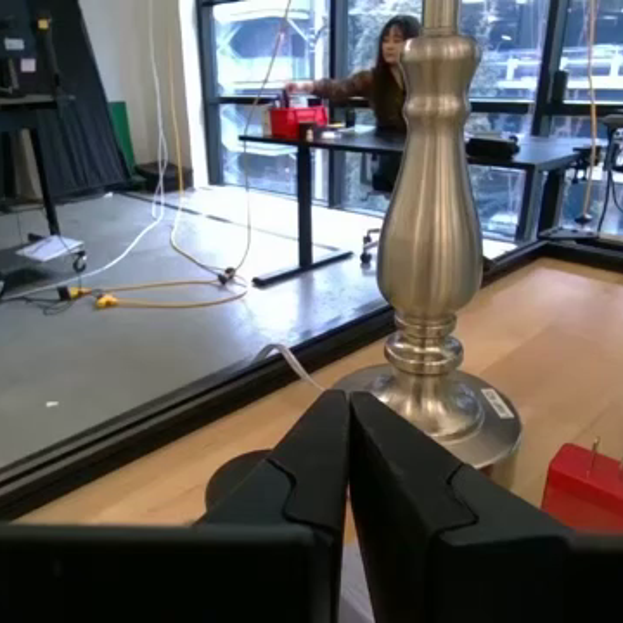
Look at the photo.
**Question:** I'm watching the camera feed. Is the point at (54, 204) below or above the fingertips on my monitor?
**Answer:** The point at (54, 204) appears above the fingertips in the image.

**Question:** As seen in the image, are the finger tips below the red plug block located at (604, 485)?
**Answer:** No.

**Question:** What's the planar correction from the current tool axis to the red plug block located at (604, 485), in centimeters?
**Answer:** The in-plane displacement between the gripper axis and the red plug block located at (604, 485) amounts to 13.8 cm to the right and 10.9 cm down.

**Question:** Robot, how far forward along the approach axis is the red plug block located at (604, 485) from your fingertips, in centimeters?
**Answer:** Moving straight along its axis, the tool tip reaches the level of the red plug block located at (604, 485) after 12.4 cm.

